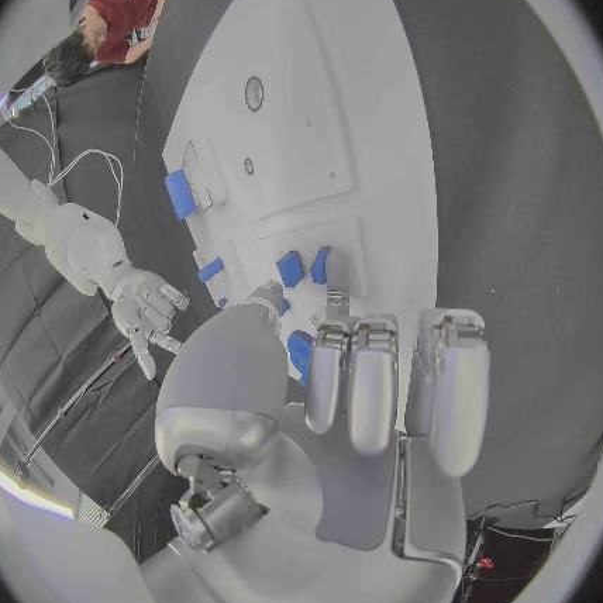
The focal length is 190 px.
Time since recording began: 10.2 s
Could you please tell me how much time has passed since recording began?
10.2 s

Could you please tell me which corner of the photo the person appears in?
The top left corner

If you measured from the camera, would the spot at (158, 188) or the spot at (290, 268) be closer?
spot at (290, 268)

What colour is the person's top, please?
Dark red

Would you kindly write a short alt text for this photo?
A robot hand reaches over a white surface with several blue pieces on it, with another robot hand nearby.

